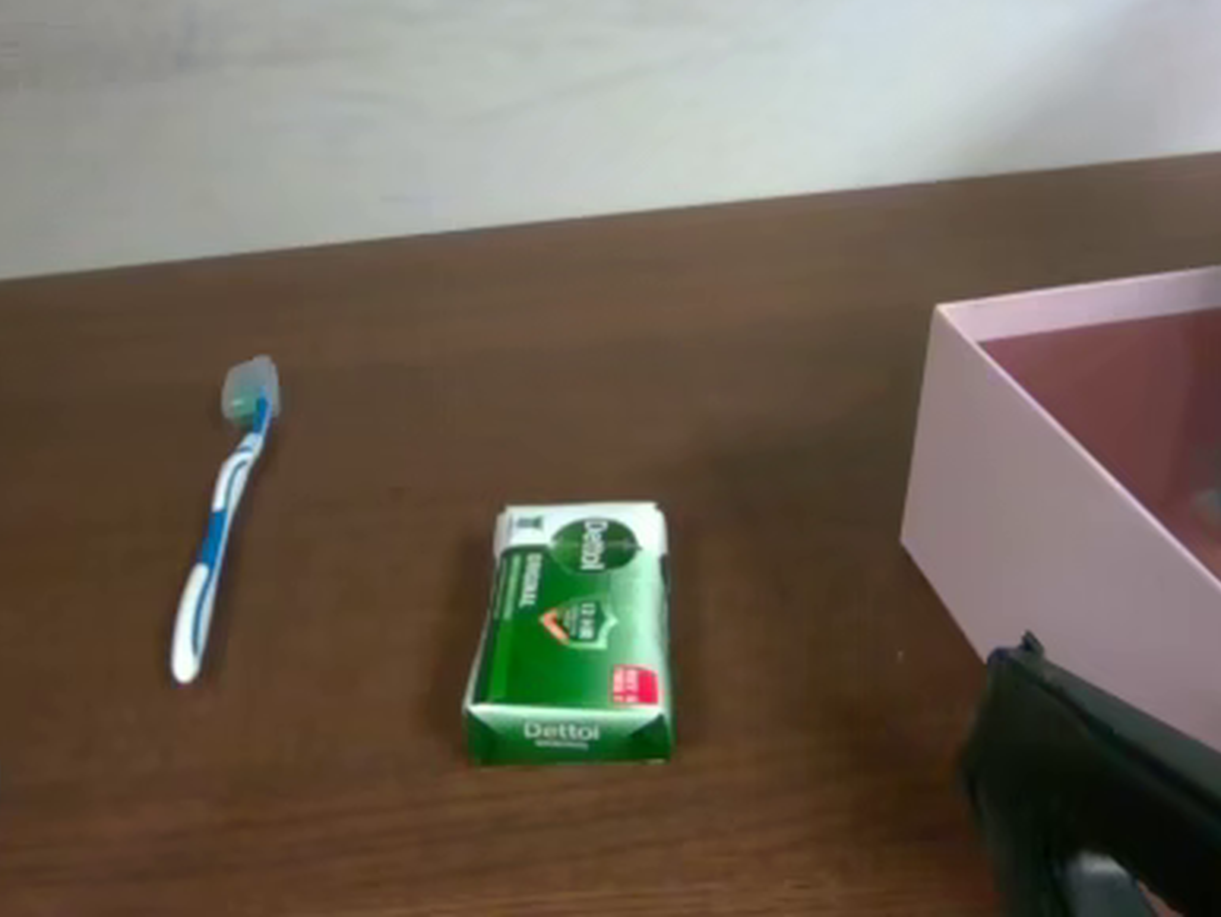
Teleop here, how wide is the green packet at (567, 684) so I can set the jaws?
[a] 5 centimeters
[b] 2 centimeters
[a]
Checking: how far is the toothbrush at (251, 396) from my camera right now?
[a] 46 centimeters
[b] 415 centimeters
[c] 96 centimeters
[d] 200 centimeters
[a]
